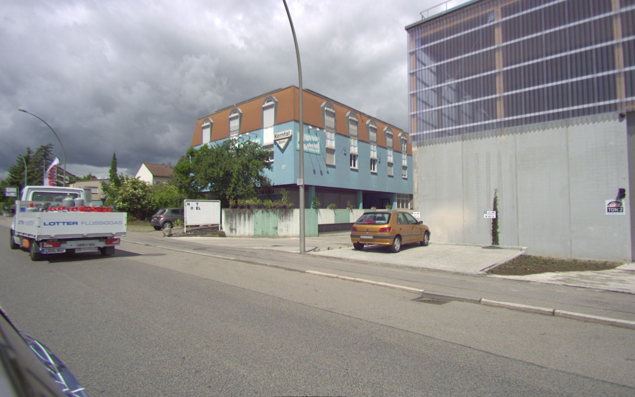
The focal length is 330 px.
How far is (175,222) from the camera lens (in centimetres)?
2134

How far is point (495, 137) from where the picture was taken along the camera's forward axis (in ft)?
53.5

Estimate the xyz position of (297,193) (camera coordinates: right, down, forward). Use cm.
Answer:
(-140, -33, 3006)

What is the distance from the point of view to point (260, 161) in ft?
82.1

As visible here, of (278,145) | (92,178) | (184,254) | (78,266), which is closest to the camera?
(78,266)

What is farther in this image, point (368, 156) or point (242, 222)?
point (368, 156)

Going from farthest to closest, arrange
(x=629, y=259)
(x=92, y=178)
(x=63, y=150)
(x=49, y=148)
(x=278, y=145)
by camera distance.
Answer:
(x=92, y=178) > (x=49, y=148) > (x=63, y=150) > (x=278, y=145) > (x=629, y=259)

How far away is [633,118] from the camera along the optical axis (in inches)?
525

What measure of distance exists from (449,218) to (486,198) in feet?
6.66

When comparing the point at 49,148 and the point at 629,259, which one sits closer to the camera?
the point at 629,259

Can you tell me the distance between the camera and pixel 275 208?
2952 centimetres

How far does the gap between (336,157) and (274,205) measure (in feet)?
27.9

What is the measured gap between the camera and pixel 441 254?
1086 cm

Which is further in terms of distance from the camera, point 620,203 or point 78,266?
point 620,203

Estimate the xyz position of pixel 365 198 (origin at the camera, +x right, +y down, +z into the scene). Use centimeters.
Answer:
(634, 6, 3961)

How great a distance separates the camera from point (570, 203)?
564 inches

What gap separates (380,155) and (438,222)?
1873 centimetres

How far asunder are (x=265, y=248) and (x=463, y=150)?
1133cm

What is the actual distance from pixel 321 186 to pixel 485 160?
13836 millimetres

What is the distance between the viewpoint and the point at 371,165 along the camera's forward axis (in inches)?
1363

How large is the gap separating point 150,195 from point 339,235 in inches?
857

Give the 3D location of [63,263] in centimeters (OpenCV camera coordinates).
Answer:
(-701, 180, 927)

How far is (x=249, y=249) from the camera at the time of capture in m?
13.3
